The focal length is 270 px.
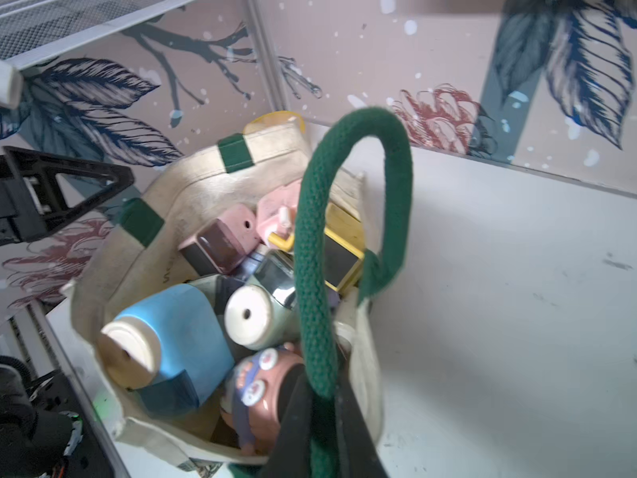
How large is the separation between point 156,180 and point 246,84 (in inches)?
21.72

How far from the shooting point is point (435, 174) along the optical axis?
0.54m

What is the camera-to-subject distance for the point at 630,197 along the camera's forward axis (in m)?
0.43

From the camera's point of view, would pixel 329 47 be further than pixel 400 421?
Yes

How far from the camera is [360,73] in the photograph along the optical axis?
62.8 cm

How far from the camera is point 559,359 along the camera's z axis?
0.32m

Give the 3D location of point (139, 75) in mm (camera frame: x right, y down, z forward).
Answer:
(-367, -312, 553)

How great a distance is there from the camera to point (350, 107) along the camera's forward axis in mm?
701

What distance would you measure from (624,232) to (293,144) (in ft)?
1.66

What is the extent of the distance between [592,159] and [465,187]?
212mm

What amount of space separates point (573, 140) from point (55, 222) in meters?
0.73

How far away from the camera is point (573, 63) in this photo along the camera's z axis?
0.41 metres

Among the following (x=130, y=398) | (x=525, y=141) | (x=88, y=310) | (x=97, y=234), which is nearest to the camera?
(x=130, y=398)

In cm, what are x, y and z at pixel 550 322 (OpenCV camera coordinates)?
(30.2, 10.1, 34.3)

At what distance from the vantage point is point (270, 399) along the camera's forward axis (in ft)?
0.65

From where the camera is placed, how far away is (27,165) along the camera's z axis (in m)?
0.22

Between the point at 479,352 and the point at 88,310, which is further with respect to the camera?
the point at 479,352
